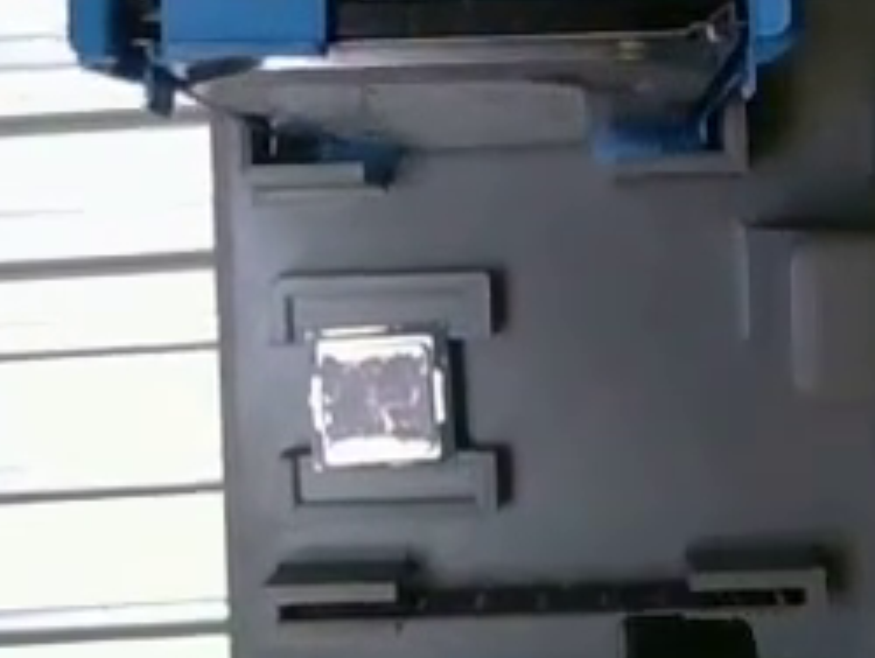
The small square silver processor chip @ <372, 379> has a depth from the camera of 36.0 cm.
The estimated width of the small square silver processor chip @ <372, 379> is 3.5 cm.
